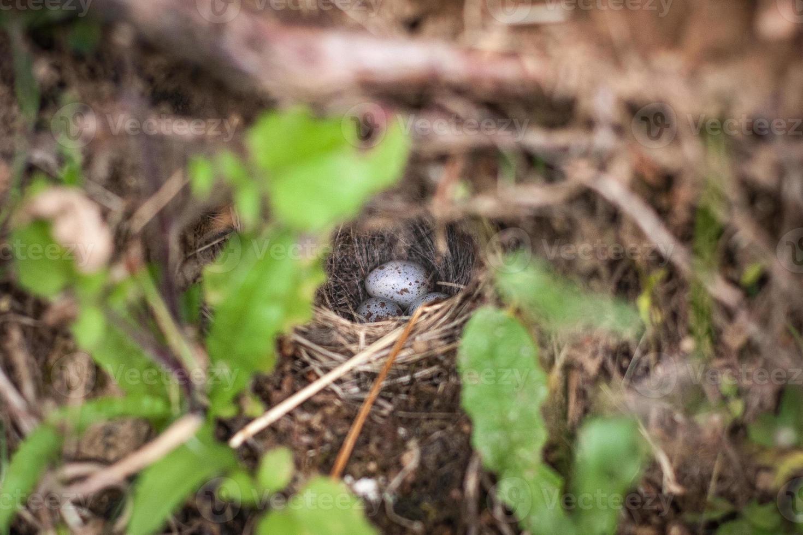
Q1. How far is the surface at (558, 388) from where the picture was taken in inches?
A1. I'd say 6.1 in.

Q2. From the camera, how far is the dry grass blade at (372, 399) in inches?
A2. That's 6.4 in.

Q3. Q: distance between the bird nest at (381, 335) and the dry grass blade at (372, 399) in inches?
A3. Approximately 1.8 in.

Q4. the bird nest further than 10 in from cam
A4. nope

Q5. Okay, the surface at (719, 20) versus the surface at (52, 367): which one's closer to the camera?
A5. Looks like the surface at (719, 20).

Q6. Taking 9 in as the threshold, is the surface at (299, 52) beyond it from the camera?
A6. nope

